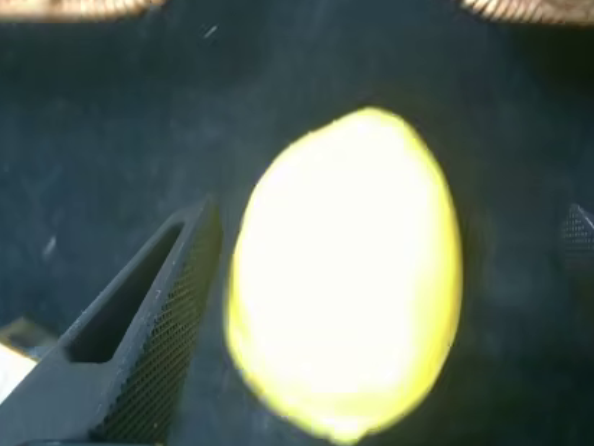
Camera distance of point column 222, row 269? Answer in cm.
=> about 16.1 centimetres
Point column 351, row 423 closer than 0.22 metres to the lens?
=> yes
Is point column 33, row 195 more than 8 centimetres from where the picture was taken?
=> yes
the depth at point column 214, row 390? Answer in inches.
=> about 6.7 inches
